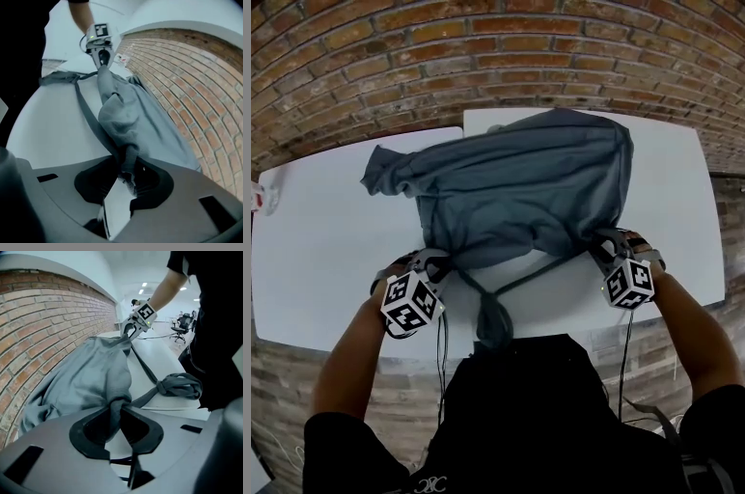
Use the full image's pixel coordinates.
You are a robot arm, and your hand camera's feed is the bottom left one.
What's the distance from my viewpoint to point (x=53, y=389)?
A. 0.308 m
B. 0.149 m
B.
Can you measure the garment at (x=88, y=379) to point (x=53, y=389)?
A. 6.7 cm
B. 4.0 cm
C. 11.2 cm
C.
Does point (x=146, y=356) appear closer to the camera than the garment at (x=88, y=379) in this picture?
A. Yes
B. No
B.
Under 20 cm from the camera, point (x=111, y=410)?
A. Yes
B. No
A.
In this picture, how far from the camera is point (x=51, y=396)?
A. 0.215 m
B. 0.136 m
B.
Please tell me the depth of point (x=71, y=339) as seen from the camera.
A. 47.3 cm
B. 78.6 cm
A.
